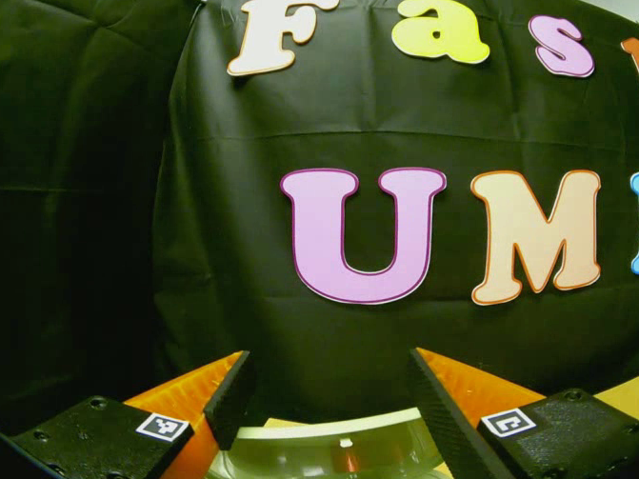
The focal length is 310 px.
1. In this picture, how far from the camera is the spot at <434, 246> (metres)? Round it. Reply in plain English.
The camera is separated from the spot at <434, 246> by 0.54 metres.
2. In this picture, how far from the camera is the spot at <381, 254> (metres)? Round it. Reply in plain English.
The camera is separated from the spot at <381, 254> by 0.57 metres.
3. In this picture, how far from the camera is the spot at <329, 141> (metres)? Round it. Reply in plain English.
The camera is separated from the spot at <329, 141> by 0.55 metres.
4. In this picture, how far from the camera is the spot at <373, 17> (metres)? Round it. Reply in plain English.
The camera is separated from the spot at <373, 17> by 0.50 metres.
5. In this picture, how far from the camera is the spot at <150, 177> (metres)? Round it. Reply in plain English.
The camera is separated from the spot at <150, 177> by 0.59 metres.
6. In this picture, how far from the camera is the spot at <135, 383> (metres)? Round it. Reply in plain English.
The camera is separated from the spot at <135, 383> by 0.53 metres.
